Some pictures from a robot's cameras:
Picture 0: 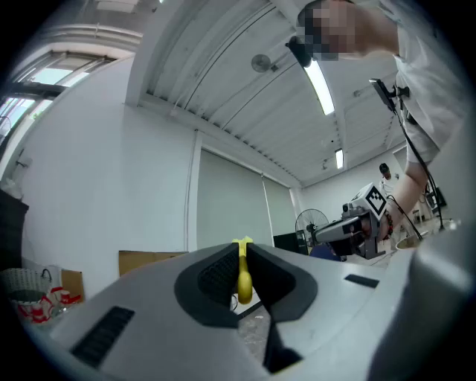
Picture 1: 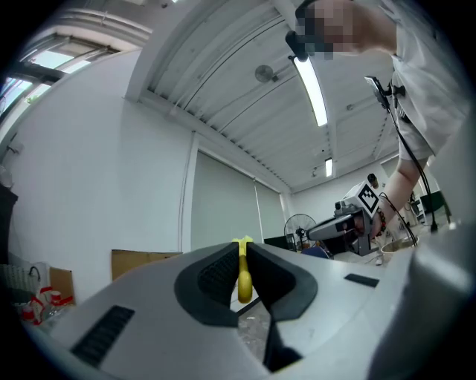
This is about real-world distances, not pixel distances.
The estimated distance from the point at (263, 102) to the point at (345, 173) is 14.9 feet.
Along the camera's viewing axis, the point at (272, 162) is 10.3 feet out.
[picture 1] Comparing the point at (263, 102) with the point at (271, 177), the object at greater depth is the point at (271, 177).
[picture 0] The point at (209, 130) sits 5.8 feet from the camera.
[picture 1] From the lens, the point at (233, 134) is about 7.1 feet away.
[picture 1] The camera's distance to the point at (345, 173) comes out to 11.9 feet.
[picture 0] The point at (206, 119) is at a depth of 5.8 feet.
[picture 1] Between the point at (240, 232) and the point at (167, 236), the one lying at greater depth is the point at (240, 232).
